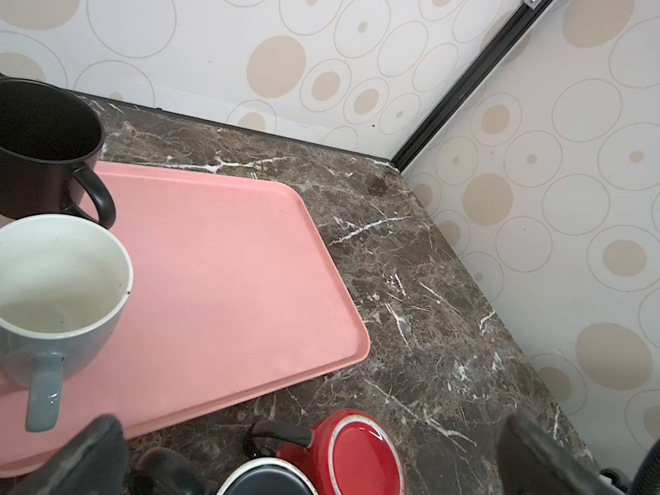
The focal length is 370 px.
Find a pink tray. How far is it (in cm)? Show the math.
Location: (241, 320)
Edge pixels: (144, 167), (163, 427)
Size in the image = √((163 − 144)² + (427 − 167)²) = 261 px
Physical size ≈ 26.9 cm
Distance from the camera = focal length × physical size / size in the image = 370 × 26.9 / 261 = 38.1 cm
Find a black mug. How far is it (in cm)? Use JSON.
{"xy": [37, 134], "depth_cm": 32.1}
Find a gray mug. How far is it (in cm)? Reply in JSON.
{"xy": [51, 267], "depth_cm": 26.2}
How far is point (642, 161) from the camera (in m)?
0.612
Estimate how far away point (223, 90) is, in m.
0.606
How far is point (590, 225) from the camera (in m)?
0.665
